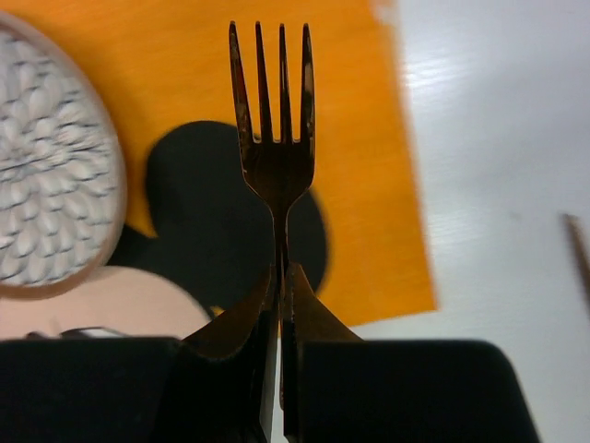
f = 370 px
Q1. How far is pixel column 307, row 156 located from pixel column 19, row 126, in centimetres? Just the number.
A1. 26.3

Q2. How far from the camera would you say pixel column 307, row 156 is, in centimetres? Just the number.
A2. 11.8

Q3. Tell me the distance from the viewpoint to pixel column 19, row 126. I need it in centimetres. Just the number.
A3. 26.8

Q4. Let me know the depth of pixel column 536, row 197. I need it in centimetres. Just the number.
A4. 24.6

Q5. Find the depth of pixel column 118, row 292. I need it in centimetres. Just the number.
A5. 30.5

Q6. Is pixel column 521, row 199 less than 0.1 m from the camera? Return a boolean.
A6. False

